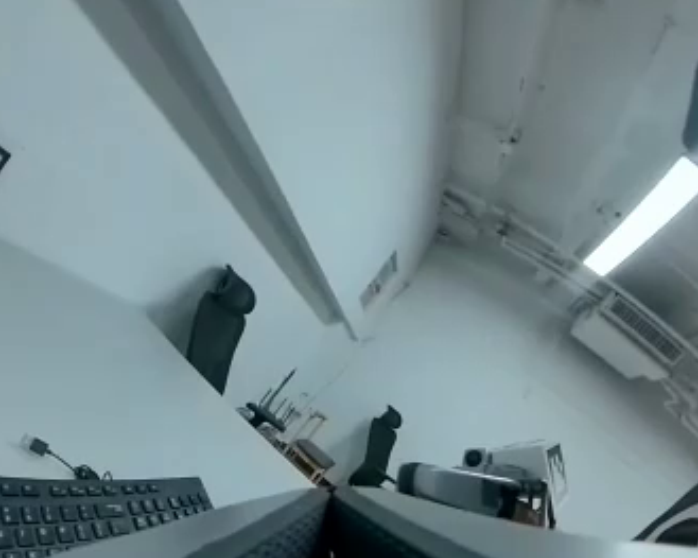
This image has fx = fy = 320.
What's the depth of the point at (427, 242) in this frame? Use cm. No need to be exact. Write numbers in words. Three hundred forty-three centimetres.
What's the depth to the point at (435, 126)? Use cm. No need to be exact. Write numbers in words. Two hundred nineteen centimetres.
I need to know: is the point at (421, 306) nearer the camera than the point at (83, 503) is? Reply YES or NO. NO.
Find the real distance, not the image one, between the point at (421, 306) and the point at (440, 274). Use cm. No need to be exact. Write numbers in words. Forty-four centimetres.
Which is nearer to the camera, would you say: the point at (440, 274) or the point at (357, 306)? The point at (357, 306).
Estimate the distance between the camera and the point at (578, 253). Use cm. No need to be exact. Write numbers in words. Two hundred sixty-one centimetres.
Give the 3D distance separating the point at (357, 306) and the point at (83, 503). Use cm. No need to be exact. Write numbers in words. Two hundred forty-eight centimetres.
